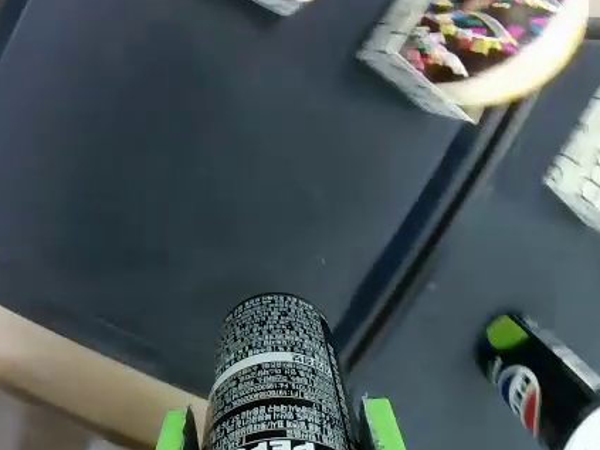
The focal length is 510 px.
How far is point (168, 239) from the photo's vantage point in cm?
27.2

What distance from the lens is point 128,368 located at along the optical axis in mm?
292

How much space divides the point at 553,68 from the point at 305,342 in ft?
0.48

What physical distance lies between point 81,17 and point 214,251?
0.14 m

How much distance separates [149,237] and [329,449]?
0.604 ft

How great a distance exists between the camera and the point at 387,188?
28.5 centimetres

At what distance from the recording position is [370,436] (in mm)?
121

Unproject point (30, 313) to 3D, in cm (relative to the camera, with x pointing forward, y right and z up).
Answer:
(26.5, -15.5, -4.8)

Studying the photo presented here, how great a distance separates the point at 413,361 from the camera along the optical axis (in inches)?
12.68

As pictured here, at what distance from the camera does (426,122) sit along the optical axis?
0.28 metres

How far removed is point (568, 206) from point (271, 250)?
0.20m

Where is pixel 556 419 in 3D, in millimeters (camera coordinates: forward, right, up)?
(235, 138, -98)

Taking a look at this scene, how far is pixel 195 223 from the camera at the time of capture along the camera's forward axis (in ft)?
0.89

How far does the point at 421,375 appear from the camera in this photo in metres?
0.33

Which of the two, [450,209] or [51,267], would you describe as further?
[450,209]

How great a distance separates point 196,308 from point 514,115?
0.718ft

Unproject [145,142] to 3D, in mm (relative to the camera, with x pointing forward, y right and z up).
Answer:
(255, -79, 44)

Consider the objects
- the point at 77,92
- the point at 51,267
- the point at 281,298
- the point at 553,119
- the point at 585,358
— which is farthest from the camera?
the point at 585,358

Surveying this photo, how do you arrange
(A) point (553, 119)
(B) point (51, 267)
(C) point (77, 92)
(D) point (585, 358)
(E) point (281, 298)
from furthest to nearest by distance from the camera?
(D) point (585, 358) → (A) point (553, 119) → (B) point (51, 267) → (C) point (77, 92) → (E) point (281, 298)

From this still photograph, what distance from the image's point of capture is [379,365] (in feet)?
1.04

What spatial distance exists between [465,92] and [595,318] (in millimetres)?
241

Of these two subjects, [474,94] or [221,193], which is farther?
[221,193]

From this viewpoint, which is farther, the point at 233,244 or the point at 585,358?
the point at 585,358
